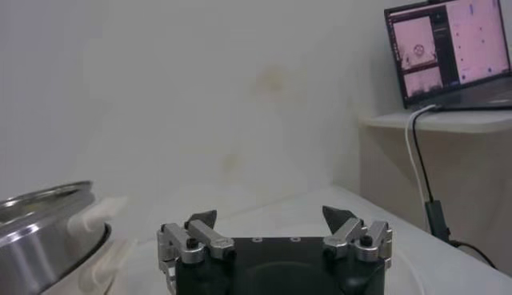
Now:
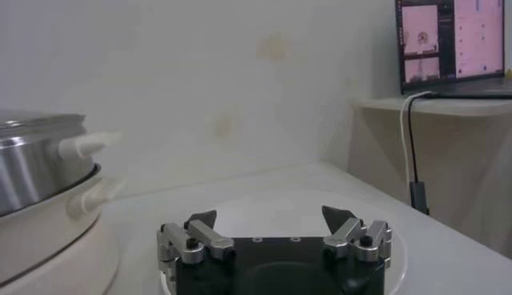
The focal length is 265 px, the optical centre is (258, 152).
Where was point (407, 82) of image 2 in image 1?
[409, 96]
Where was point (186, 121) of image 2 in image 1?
[193, 162]
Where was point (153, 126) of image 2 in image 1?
[162, 170]
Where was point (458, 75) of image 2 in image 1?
[461, 81]
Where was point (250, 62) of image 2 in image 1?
[249, 97]
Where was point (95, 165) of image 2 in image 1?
[106, 227]
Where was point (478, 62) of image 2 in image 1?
[481, 66]
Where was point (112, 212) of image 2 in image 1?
[130, 261]
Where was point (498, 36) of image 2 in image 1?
[498, 36]
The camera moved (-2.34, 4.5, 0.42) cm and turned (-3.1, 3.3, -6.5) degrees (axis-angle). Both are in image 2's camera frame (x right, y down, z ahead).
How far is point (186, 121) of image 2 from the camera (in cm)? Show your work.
Match in image 1: (193, 162)
Lens distortion: small
With the camera's turn undone = (193, 162) rotated by (3.1, -3.3, 6.5) degrees = (177, 139)
Disparity in y = 139 - 121 = 18 px
Pixels from centre = 139 - 152 = -13 px
Depth = (focal length * move down - pixels from centre * move ahead) / disparity = (265 * 4.5 - (-13) * 0.42) / 18 = (1192.5 - (-5.46)) / 18 = 1197.96 / 18 = 66.6 cm
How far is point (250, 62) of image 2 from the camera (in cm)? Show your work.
Match in image 1: (249, 97)
Lens distortion: small
With the camera's turn undone = (249, 97) rotated by (3.1, -3.3, 6.5) degrees = (241, 80)
Disparity in y = 80 - 62 = 18 px
Pixels from centre = 80 - 152 = -72 px
Depth = (focal length * move down - pixels from centre * move ahead) / disparity = (265 * 4.5 - (-72) * 0.42) / 18 = (1192.5 - (-30.24)) / 18 = 1222.74 / 18 = 67.9 cm
